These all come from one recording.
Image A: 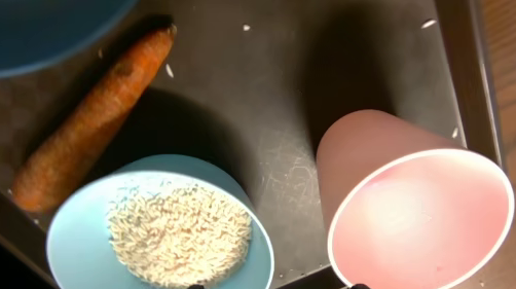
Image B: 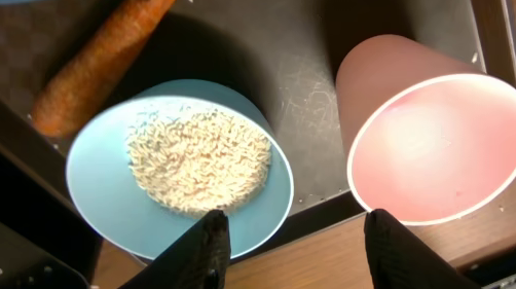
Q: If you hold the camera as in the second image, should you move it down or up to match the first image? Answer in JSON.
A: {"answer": "up"}
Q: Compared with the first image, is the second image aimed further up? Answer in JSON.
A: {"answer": "no"}
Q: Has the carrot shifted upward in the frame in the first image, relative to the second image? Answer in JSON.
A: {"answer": "no"}
